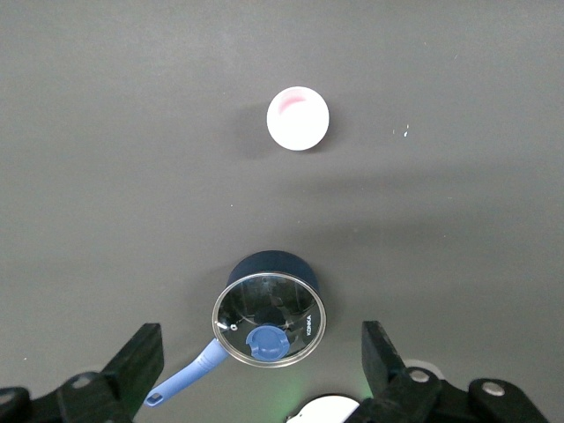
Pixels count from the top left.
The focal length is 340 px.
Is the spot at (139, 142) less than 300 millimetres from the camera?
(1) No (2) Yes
1
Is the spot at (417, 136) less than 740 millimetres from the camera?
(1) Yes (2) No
1
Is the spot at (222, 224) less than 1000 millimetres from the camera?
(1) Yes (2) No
1
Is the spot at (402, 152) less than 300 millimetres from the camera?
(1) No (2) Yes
1
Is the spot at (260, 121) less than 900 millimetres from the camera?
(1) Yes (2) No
1
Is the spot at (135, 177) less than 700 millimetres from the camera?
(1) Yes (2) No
1
